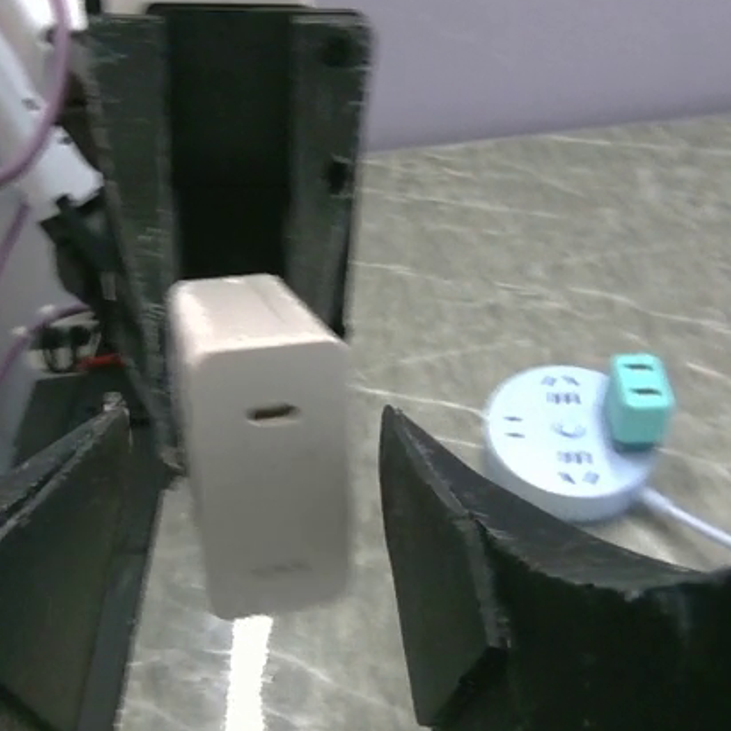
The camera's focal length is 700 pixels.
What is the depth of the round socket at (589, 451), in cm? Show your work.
Physical span: about 10.1 cm
Endpoints: (491, 396), (644, 482)
Span in the image = sqrt((644 - 491)^2 + (482 - 396)^2) = 176 px
Depth = focal length * physical span / span in the image = 700 * 10.1 / 176 = 40.2 cm
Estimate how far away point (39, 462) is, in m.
0.110
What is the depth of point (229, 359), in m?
0.118
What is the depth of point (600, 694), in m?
0.051
